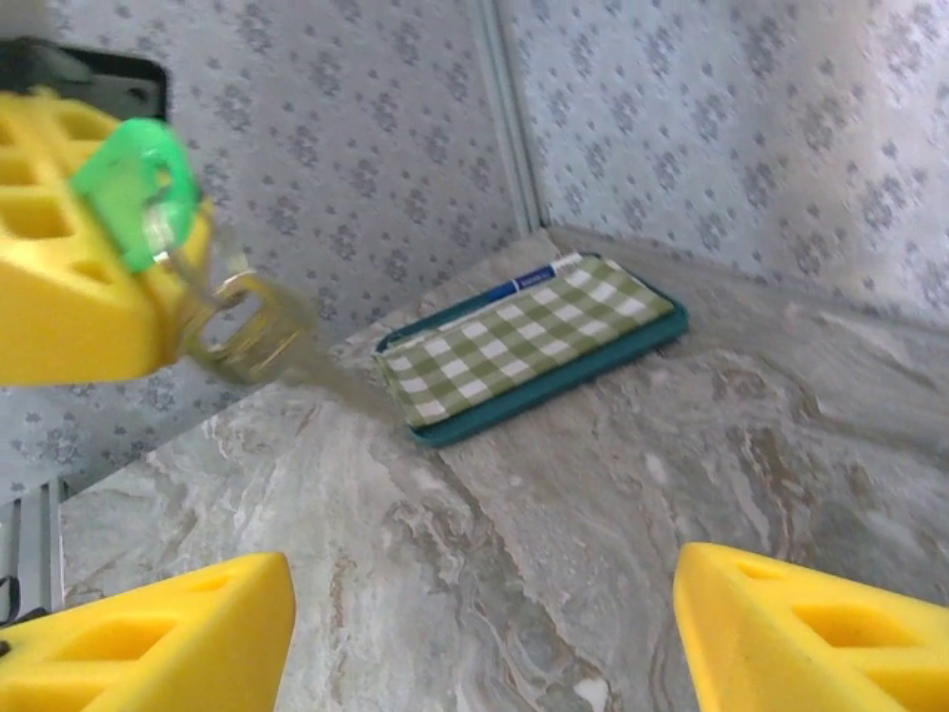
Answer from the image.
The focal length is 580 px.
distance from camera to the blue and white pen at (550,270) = 0.72m
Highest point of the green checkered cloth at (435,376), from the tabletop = 0.02m
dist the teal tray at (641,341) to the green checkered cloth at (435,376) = 0.22m
